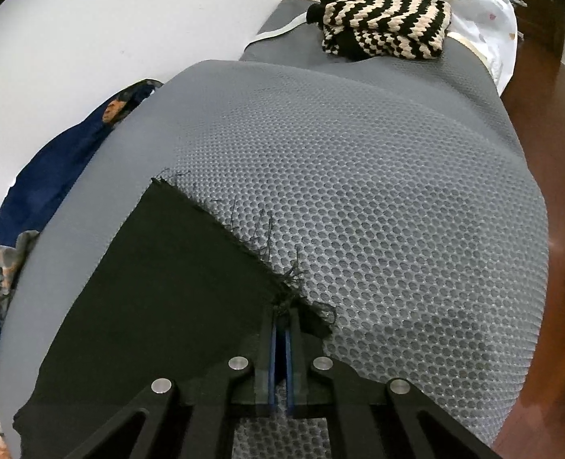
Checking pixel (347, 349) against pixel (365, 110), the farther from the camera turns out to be pixel (365, 110).
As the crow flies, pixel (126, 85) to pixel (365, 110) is 50.1 centimeters.
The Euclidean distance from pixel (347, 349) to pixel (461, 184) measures 12.4 centimeters.
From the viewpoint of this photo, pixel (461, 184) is 12.9 centimeters away.
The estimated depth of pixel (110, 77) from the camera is 35.8 centimeters.
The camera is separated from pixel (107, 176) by 28.1 centimeters.
